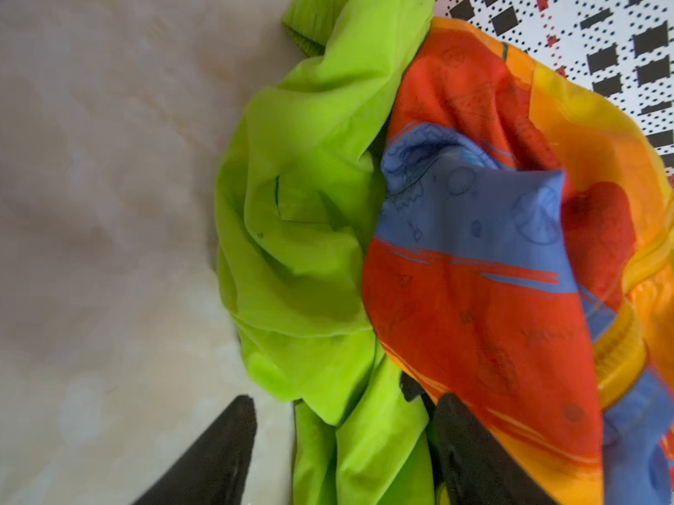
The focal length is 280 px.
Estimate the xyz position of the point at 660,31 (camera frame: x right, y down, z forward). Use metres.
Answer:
(0.294, -0.189, 0.247)

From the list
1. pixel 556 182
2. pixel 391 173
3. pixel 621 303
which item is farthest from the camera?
pixel 391 173

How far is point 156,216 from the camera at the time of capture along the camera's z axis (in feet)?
0.44

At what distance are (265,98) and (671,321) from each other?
0.793 ft

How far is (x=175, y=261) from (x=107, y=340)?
3.9 centimetres

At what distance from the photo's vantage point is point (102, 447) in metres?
0.12

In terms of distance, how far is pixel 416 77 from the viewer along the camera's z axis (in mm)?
152

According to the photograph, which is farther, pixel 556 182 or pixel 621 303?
pixel 621 303

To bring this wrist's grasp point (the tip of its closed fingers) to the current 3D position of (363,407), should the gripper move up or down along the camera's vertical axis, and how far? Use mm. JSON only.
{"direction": "down", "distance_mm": 27}

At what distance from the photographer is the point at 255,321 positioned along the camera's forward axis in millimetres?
127

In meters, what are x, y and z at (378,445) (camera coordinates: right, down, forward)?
(0.023, 0.100, 0.157)

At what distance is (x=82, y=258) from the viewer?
0.12 meters

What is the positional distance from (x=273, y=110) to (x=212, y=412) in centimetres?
13.9

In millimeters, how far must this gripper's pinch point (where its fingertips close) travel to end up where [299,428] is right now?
92

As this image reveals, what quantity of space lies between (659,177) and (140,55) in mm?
283

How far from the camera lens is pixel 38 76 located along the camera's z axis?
0.11m

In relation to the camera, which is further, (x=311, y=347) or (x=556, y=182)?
(x=311, y=347)

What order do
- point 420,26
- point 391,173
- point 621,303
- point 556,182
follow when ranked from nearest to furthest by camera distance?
point 556,182 → point 621,303 → point 420,26 → point 391,173

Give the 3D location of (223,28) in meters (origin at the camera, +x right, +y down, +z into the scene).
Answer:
(-0.064, -0.118, 0.160)

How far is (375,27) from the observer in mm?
110

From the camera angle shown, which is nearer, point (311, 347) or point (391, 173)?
point (311, 347)

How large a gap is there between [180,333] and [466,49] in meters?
0.20

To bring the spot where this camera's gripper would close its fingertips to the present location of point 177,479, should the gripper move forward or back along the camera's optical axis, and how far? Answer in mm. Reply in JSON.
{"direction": "back", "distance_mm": 33}

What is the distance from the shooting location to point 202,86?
5.97 inches

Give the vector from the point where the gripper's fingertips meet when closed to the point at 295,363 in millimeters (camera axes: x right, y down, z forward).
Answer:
(-21, -2, 38)

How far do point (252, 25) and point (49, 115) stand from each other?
0.374 ft

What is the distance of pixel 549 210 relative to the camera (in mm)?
94
